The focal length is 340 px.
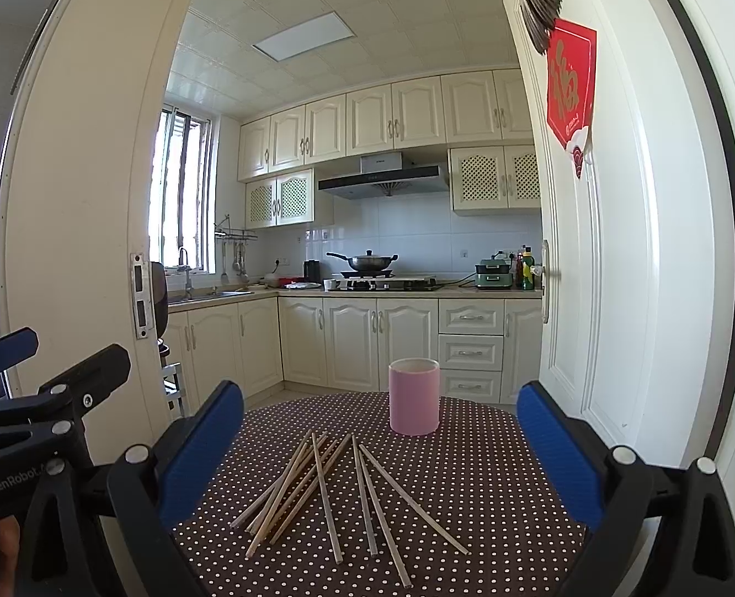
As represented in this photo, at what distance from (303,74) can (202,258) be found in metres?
1.616

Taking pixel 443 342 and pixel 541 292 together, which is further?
pixel 443 342

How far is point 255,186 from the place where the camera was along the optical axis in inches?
109.63

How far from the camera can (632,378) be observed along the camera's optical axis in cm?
38.7

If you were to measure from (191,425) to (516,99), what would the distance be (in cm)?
239.1

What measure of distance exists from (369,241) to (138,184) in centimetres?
227.3

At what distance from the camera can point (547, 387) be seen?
877 mm

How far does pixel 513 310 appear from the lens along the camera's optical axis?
6.021ft

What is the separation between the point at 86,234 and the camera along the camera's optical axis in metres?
0.368

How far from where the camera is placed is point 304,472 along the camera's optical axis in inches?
15.94

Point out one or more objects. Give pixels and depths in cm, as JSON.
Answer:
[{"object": "dark polka-dot cloth", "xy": [490, 484], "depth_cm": 35.2}, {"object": "pink cylindrical cup", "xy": [414, 395], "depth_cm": 49.1}]

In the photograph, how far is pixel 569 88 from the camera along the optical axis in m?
0.516

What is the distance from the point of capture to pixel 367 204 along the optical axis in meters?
2.646

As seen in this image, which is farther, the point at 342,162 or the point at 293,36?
the point at 342,162

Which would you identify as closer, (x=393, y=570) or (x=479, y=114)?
(x=393, y=570)

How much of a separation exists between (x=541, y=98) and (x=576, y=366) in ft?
2.436

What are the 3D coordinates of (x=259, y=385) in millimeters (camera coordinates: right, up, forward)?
(-764, -621, 2277)

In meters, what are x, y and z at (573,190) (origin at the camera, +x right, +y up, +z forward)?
(0.463, 0.240, 0.639)
